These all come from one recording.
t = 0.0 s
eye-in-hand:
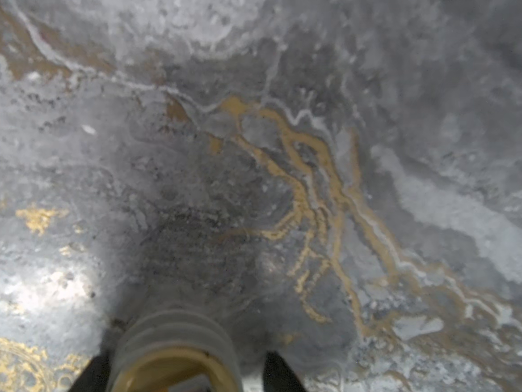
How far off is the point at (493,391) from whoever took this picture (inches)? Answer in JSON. {"value_in": 5.0}
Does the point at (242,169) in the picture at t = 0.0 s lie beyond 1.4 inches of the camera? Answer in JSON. {"value": true}
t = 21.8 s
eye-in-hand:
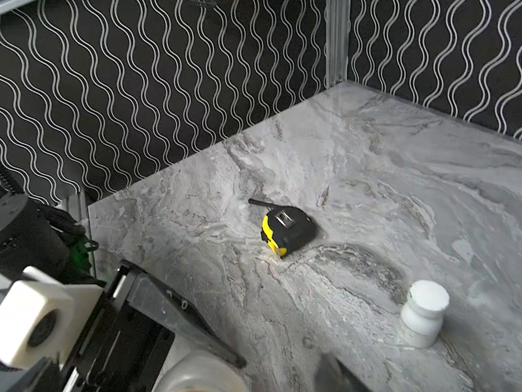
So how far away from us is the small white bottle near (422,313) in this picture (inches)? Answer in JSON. {"value_in": 13.1}
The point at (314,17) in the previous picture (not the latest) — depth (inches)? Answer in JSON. {"value_in": 3.1}
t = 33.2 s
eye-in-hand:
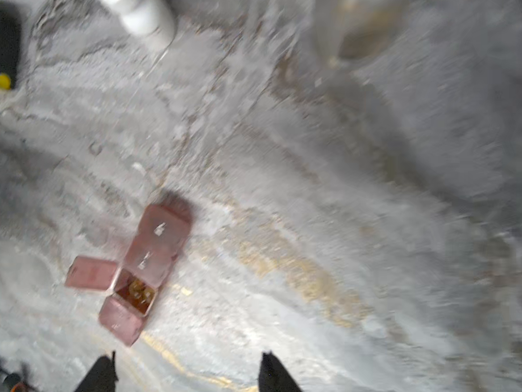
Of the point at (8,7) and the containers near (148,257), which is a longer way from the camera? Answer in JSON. {"value": "point at (8,7)"}
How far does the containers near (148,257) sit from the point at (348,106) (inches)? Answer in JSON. {"value_in": 7.3}
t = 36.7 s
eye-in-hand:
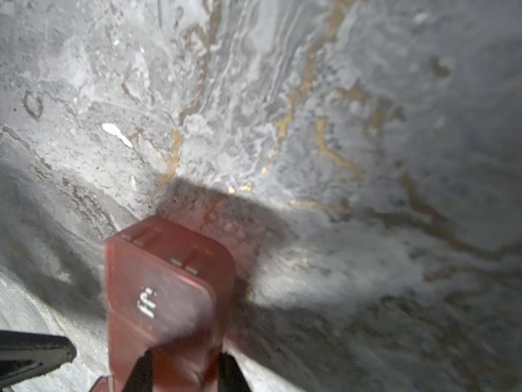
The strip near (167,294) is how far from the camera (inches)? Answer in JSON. {"value_in": 3.0}
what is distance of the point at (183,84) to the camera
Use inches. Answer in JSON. {"value_in": 3.3}
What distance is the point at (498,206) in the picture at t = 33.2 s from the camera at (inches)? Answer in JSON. {"value_in": 9.2}
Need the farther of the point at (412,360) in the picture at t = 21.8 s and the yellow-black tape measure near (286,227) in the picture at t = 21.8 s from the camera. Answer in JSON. {"value": "yellow-black tape measure near (286,227) in the picture at t = 21.8 s"}
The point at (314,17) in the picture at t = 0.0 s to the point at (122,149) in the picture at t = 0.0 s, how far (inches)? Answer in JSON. {"value_in": 2.2}
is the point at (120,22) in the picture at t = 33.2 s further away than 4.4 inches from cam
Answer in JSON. {"value": true}
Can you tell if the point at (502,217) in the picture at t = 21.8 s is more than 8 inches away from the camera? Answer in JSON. {"value": true}
